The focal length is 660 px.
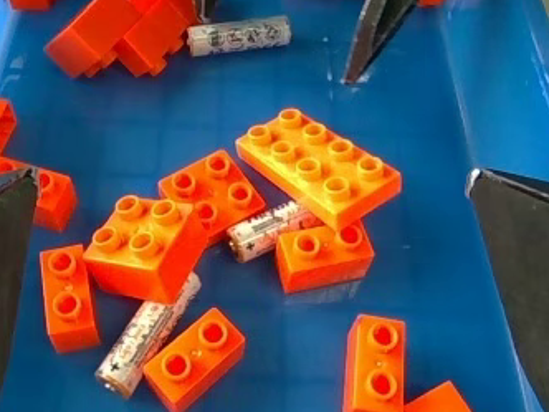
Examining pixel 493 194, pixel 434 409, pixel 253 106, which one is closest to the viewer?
pixel 493 194

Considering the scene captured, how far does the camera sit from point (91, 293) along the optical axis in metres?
0.214

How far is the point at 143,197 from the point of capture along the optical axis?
245 millimetres

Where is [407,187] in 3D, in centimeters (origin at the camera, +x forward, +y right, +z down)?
(25.7, 5.0, -0.7)

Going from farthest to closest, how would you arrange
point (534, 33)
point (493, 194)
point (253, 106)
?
point (253, 106) > point (534, 33) > point (493, 194)

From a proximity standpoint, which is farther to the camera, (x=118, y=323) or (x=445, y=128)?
(x=445, y=128)

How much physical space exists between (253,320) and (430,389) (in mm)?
61

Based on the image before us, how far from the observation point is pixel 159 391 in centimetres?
20.1

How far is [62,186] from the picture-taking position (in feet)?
0.735

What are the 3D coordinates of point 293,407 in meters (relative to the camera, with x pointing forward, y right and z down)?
(0.213, 0.005, 0.063)

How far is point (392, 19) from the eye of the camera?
0.781 feet

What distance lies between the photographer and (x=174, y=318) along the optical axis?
0.213 m

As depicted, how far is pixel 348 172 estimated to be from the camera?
0.229 metres

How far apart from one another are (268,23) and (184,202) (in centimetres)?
9.2

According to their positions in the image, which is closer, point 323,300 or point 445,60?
point 323,300

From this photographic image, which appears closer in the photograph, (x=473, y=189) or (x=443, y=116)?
(x=473, y=189)

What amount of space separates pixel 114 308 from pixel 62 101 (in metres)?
0.096

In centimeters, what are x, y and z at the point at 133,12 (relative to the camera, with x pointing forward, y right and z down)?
(25.9, -5.8, -8.0)

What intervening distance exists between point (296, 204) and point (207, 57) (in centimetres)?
8.8

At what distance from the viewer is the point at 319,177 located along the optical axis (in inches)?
8.98

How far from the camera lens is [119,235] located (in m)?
0.215

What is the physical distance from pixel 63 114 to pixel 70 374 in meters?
0.107

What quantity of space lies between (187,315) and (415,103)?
0.131m
